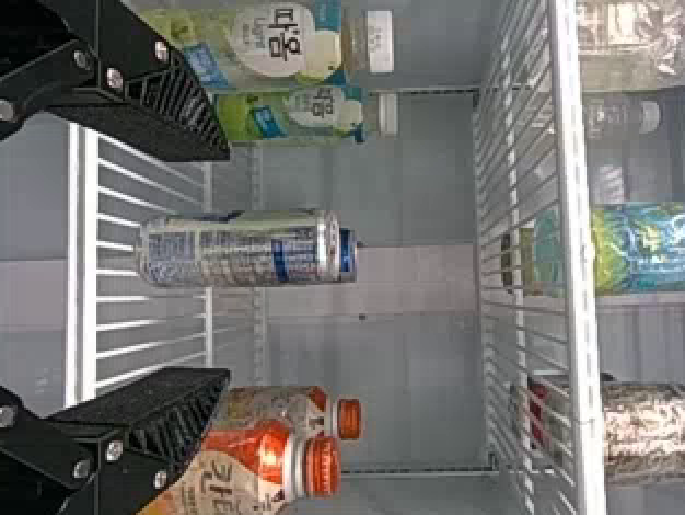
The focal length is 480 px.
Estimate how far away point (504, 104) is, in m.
0.429
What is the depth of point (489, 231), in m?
0.563
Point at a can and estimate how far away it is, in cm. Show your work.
Location: (239, 248)
Edges: (138, 248), (340, 248)
Size in the image = 340 - 138 = 202 px
True size ≈ 13.6 cm
Distance = focal length * true size / size in the image = 480 * 13.6 / 202 = 32.3 cm
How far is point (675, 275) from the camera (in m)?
0.308
